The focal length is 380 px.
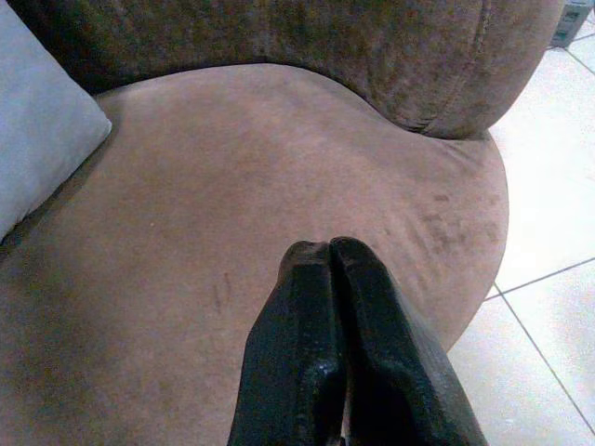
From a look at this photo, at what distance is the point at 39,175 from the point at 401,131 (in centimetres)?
40.4

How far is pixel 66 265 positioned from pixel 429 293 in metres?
0.357

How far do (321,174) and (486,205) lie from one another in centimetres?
18.2

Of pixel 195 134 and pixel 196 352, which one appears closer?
pixel 196 352

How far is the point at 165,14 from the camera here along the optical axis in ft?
1.586

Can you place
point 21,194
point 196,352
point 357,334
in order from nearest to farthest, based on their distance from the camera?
1. point 357,334
2. point 196,352
3. point 21,194

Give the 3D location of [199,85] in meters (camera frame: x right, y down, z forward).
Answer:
(-0.134, -0.185, 0.522)

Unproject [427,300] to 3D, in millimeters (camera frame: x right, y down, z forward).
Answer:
(123, 76, 354)

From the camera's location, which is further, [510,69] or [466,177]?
[466,177]

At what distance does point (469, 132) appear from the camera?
440mm

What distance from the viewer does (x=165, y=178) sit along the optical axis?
42.2 centimetres

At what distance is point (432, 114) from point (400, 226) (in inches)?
5.43

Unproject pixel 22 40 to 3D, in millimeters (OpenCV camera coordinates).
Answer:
(-281, -184, 389)

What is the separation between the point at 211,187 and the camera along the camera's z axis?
409 mm

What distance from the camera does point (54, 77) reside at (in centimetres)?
41.2

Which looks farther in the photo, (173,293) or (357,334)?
(173,293)

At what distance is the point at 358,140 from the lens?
0.441 metres

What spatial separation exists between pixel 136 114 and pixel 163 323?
0.299 meters

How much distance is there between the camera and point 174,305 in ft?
1.135

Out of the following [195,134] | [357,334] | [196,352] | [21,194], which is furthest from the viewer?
[195,134]

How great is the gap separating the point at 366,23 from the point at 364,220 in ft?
0.715

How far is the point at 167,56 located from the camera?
52.8 centimetres

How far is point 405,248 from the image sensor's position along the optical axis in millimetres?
368
